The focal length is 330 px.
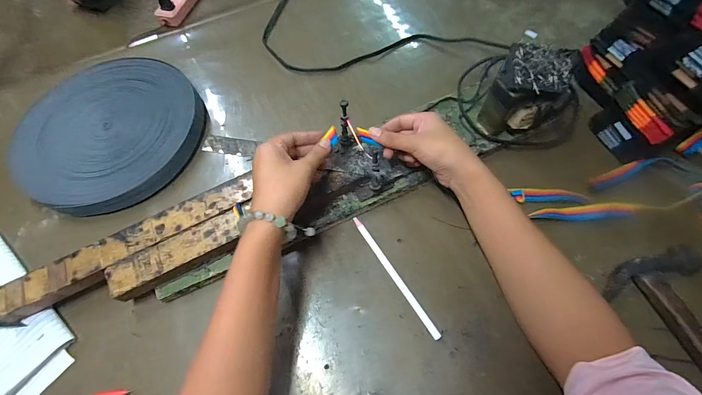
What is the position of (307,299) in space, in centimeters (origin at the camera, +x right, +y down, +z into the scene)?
(-5.0, 11.9, 37.9)

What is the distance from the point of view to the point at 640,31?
1.398ft

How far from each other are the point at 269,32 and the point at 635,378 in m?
0.68

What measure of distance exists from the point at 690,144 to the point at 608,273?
0.708 feet

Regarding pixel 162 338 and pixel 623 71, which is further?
pixel 623 71

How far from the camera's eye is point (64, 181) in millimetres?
427

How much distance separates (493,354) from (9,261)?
0.58 m

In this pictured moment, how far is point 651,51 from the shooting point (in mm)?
422

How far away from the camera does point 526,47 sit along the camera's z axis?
1.235 ft

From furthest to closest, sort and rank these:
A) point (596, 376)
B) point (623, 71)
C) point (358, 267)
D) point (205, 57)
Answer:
point (205, 57) > point (623, 71) > point (358, 267) > point (596, 376)

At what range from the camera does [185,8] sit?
0.64 metres

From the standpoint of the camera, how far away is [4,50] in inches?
25.63

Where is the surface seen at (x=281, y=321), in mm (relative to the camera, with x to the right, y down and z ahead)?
(-78, 140, 369)

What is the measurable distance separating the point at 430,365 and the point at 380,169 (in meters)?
0.24

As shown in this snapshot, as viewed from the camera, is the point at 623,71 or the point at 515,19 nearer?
the point at 623,71

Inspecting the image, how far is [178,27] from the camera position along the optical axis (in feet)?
2.06

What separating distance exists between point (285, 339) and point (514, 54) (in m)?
0.42

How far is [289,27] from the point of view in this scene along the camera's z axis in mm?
611

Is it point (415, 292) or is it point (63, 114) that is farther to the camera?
point (63, 114)

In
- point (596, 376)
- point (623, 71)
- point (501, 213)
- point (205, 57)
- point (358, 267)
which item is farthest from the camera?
point (205, 57)

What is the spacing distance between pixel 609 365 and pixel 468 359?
12.3 cm

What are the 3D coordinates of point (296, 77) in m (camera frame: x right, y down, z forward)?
(-0.092, -0.202, 0.549)

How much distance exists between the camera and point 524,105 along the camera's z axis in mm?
398
